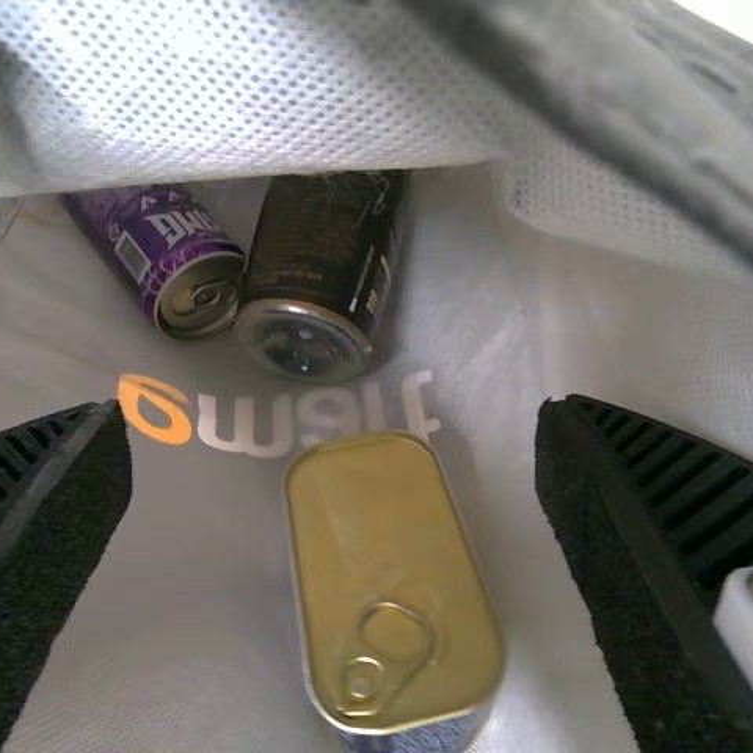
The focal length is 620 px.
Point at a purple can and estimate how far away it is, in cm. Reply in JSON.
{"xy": [157, 236], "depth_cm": 26.9}
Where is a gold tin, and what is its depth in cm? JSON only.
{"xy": [374, 549], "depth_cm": 20.1}
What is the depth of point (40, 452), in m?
0.096
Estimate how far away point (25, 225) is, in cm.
31.7
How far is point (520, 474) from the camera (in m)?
0.266
